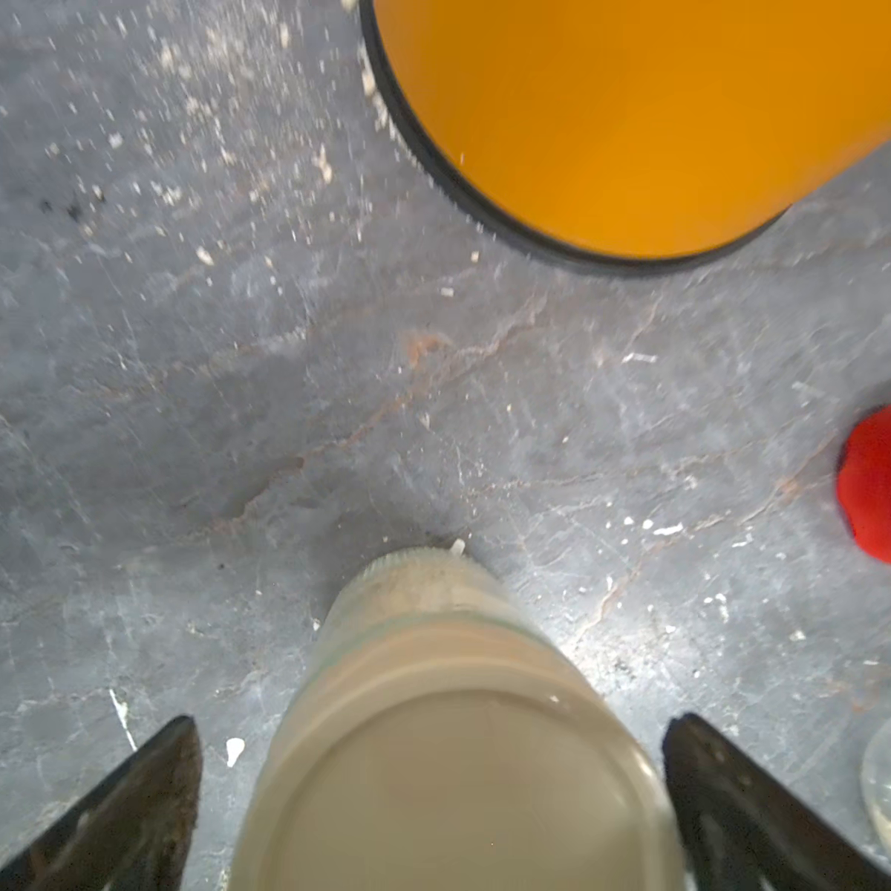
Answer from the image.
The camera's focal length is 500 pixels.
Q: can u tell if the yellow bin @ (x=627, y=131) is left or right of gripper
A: right
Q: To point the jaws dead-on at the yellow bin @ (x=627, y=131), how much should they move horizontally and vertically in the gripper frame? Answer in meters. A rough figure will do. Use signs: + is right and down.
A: 0.06, -0.10
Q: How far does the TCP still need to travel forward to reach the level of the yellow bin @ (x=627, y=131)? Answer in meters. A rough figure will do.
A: 0.11
